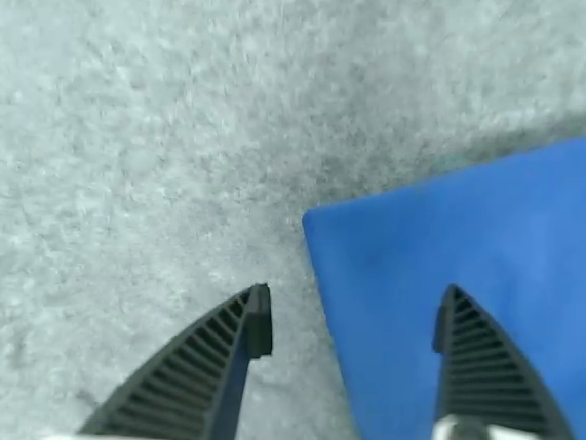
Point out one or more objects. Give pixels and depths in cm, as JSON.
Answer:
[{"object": "blue shirt", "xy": [484, 242], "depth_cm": 20.4}]

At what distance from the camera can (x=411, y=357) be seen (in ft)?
0.649

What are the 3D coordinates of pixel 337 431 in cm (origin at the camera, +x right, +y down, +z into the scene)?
(2.0, 9.3, 20.5)

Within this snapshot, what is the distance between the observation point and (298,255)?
214mm

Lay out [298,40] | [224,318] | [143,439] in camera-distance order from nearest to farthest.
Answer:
[143,439], [224,318], [298,40]

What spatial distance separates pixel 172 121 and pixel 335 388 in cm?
14.4

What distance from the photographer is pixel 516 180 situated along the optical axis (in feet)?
0.679

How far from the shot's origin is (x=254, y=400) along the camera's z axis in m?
0.206

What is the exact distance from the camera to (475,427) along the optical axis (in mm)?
76

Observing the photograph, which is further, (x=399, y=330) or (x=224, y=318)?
(x=399, y=330)

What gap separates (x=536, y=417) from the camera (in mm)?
80

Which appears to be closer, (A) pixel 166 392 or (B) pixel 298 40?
(A) pixel 166 392

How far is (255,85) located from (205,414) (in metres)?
0.171

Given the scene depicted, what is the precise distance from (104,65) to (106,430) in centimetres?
19.2

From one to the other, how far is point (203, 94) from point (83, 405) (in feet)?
0.495

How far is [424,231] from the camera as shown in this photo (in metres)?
0.204

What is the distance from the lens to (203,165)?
0.716ft

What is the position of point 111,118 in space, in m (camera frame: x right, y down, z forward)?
(-0.086, -0.048, 0.221)
